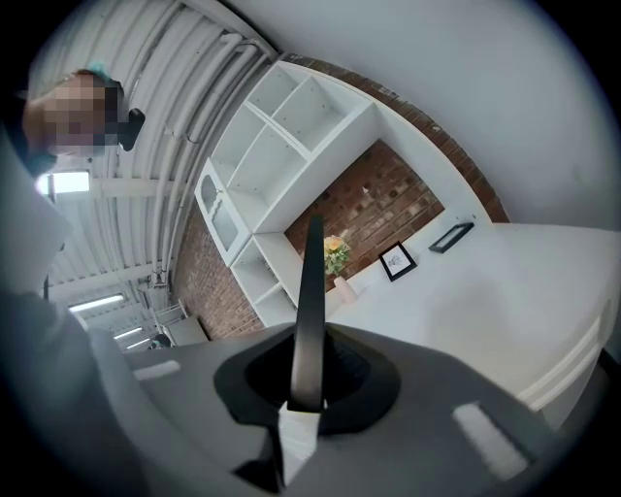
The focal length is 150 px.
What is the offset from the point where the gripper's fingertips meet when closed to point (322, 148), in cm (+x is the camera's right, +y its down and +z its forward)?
(4.7, -38.3, 32.1)

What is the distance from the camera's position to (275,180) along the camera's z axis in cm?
80.3

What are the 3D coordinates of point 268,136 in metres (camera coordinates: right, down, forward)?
(-0.195, -0.517, 0.568)

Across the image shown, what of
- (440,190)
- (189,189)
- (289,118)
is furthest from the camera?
(189,189)

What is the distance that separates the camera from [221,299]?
4.706 ft

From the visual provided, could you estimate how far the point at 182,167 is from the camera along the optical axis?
1052mm

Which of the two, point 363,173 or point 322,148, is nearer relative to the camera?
point 322,148

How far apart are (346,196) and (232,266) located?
71.1 cm

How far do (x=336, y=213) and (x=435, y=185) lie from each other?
0.466m

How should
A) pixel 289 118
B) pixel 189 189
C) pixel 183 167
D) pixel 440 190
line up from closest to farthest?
pixel 440 190 → pixel 289 118 → pixel 183 167 → pixel 189 189

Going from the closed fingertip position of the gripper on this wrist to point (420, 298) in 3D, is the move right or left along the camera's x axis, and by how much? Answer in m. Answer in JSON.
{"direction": "right", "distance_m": 0.264}

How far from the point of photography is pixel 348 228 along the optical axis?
0.737m

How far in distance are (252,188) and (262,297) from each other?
0.615 metres

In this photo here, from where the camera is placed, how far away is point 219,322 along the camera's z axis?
157.4 centimetres

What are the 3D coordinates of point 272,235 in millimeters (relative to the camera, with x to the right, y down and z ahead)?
(-195, -66, 730)

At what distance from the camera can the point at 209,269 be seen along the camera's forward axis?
4.814 ft

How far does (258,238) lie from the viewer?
2.099ft

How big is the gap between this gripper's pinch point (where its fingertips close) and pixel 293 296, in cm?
49.6

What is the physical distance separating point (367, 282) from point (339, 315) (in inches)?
8.06

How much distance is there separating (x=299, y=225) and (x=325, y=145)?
19.67 inches

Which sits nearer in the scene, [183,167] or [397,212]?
[397,212]

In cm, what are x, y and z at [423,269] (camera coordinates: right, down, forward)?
(35.5, 6.6, 39.3)

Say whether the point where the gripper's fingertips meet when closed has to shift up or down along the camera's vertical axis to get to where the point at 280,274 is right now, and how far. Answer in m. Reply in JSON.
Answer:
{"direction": "down", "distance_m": 0.056}

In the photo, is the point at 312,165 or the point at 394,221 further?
the point at 394,221

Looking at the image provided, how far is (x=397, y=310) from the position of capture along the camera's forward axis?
1.042 ft

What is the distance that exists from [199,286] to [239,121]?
6.500 feet

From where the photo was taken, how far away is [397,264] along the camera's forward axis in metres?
0.507
